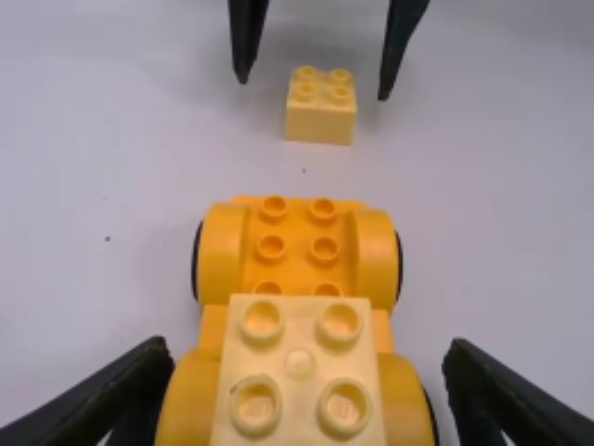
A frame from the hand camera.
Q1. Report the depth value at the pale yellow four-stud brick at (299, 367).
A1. Roughly 72 mm from the viewpoint.

